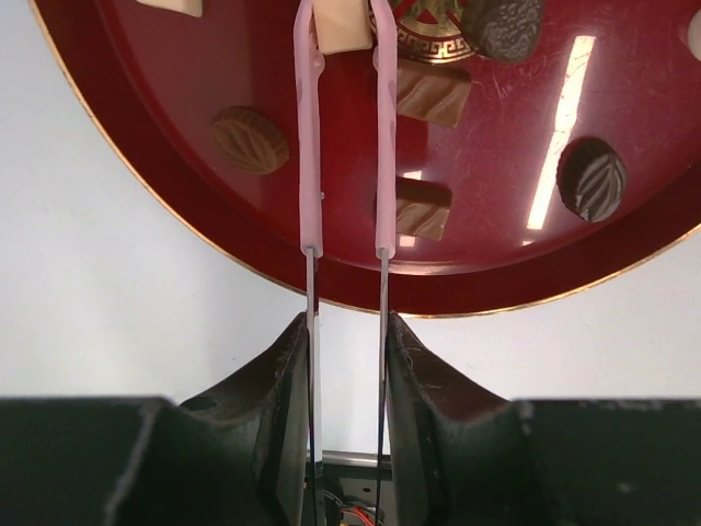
If y counts upward from the bottom of the image, does min(y of the smaller brown block at (422, 202), y of the brown chocolate at (432, 92)) equal the y of the smaller brown block at (422, 202)?
(1) no
(2) yes
2
Reading the picture as a north-up map, is the smaller brown block at (422, 202) further south than the brown chocolate at (432, 92)?
(1) yes
(2) no
1
